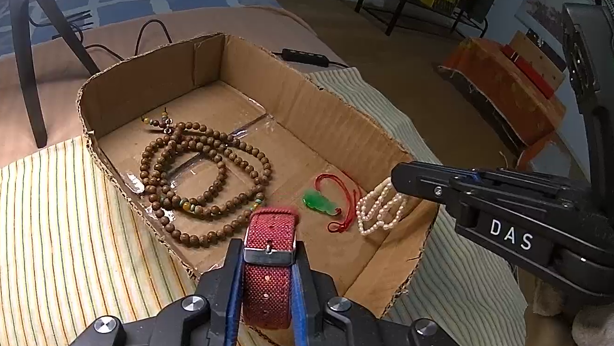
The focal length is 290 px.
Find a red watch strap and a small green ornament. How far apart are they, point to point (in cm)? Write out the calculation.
Red watch strap: at (270, 230), depth ≈ 10.7 cm
Small green ornament: at (314, 200), depth ≈ 22.9 cm
Offset across the image ≈ 3.8 cm
Depth offset = 22.9 - 10.7 = 12.2 cm
Straight-line distance = sqrt(offset across the image^2 + depth offset^2) = sqrt(3.8^2 + 12.2^2) = 12.8 cm
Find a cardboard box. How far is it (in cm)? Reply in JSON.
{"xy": [221, 82], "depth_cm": 30.7}
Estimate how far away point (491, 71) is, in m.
1.043
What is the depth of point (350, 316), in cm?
7.3
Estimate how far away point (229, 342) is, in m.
0.069
